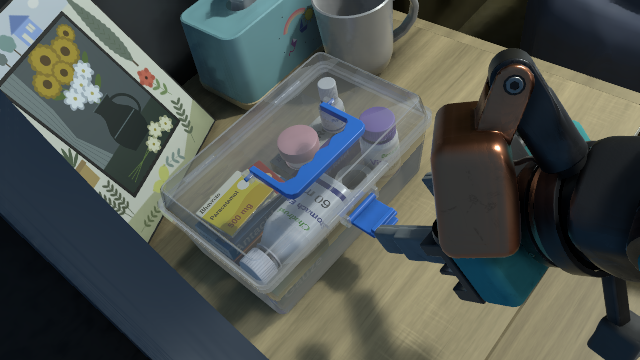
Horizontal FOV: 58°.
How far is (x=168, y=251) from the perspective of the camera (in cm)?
57.5

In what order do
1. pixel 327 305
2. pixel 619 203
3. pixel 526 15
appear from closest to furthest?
1. pixel 619 203
2. pixel 327 305
3. pixel 526 15

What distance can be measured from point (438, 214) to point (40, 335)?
666mm

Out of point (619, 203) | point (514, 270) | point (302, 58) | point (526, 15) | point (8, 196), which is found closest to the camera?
point (8, 196)

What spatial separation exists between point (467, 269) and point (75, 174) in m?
0.309

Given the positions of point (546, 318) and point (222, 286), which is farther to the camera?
point (546, 318)

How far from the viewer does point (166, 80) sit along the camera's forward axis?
633 millimetres

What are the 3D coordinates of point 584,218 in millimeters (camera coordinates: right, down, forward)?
(122, 18, 264)

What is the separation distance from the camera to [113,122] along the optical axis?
57.3 centimetres

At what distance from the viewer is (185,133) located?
64.0 centimetres

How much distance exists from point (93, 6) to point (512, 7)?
0.733 m

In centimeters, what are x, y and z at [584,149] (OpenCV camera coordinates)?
(12.7, -1.5, 27.5)

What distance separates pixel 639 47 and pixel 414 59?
0.257m

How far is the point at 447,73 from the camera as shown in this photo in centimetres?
66.8

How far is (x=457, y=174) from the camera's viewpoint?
10.43 inches

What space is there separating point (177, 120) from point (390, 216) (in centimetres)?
28.0

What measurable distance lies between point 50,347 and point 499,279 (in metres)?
0.688

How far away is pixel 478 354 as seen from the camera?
1.513ft

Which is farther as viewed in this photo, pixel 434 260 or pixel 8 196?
pixel 434 260

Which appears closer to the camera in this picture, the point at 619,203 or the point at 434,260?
the point at 619,203

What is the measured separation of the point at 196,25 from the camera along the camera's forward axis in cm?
63.6

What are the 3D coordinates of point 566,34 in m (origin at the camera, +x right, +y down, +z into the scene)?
(0.308, -0.182, 0.716)

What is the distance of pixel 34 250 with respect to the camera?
691mm
